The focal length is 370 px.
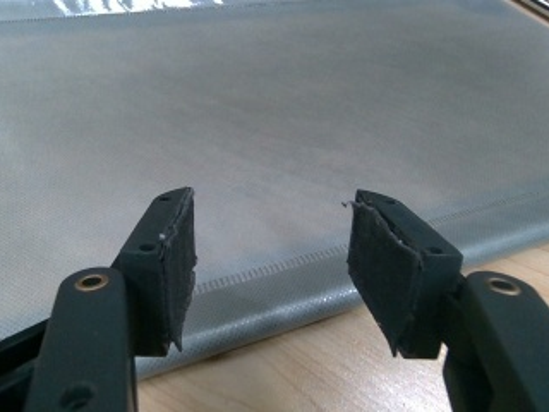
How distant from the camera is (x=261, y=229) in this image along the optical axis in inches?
6.24

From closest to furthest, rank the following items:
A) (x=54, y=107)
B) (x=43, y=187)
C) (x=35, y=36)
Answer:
(x=43, y=187), (x=54, y=107), (x=35, y=36)

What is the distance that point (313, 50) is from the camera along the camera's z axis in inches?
10.18

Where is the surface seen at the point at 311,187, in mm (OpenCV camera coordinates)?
(17, -8, 177)

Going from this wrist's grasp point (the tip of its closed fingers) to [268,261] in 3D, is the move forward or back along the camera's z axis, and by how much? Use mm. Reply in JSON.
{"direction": "forward", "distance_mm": 36}

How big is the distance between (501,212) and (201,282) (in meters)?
0.15

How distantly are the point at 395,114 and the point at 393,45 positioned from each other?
85mm

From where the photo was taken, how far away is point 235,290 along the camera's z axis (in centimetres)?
13.7

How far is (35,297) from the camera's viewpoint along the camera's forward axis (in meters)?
0.12

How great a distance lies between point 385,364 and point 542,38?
0.33 meters

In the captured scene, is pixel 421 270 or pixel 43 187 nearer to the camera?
pixel 421 270

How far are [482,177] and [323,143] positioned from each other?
83mm

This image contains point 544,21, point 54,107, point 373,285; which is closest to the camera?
point 373,285

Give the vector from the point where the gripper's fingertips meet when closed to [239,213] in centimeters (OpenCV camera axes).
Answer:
(-1.5, -0.3, 4.9)

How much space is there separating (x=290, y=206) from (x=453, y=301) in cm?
10.1

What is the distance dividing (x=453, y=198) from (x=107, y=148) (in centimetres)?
16.9

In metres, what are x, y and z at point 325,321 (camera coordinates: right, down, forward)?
(0.018, 0.042, 0.138)

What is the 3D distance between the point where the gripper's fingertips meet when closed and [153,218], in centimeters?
4.1

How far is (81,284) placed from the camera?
0.07 m

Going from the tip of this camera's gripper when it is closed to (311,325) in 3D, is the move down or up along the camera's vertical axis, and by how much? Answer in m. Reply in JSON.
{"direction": "down", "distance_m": 0.037}

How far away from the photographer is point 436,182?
193 mm

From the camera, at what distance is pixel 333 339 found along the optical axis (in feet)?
0.44

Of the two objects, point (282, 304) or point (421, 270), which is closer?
point (421, 270)

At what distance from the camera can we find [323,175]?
0.18 metres

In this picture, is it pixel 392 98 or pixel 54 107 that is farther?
pixel 392 98

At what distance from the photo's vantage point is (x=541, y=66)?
290mm

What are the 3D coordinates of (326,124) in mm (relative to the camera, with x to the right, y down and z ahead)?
(28, -45, 210)
